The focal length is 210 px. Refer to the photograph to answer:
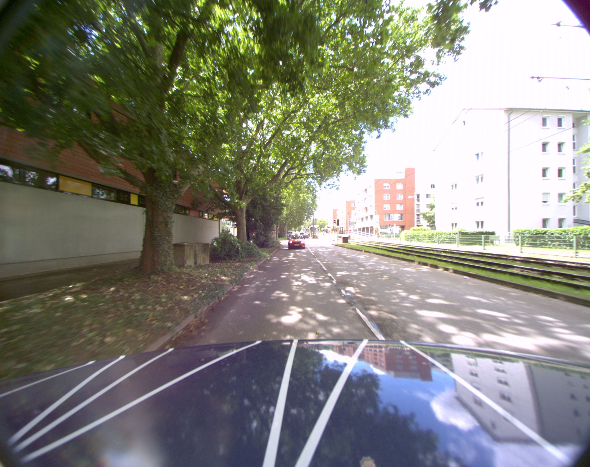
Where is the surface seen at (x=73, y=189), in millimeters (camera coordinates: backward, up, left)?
(-8862, 1994, 9508)

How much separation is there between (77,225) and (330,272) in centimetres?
1106

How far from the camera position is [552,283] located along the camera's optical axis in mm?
6819

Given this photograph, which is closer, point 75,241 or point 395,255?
point 75,241

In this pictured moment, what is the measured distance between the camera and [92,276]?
7.76 metres

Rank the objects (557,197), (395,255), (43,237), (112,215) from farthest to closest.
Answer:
(557,197)
(395,255)
(112,215)
(43,237)

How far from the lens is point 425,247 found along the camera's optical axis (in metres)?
20.8

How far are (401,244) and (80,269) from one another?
87.9 feet

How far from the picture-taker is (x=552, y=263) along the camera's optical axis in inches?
393

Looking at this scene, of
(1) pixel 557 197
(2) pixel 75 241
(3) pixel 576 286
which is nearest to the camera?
(3) pixel 576 286

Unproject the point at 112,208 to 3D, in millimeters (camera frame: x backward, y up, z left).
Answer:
(-10598, 1384, 9420)

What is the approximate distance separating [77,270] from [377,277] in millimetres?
12393

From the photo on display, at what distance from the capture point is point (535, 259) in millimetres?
11397

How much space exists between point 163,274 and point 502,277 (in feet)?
35.9

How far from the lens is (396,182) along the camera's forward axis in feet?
183

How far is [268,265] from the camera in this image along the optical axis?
36.0 ft

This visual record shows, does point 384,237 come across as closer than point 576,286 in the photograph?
No

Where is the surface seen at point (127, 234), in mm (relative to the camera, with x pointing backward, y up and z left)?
(-11522, 76, 9376)

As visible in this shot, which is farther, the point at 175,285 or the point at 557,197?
the point at 557,197

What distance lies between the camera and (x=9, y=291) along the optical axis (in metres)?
5.88

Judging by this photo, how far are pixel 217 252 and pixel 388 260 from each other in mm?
9284

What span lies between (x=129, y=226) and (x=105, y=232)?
1.53 metres

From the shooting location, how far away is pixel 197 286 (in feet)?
18.5
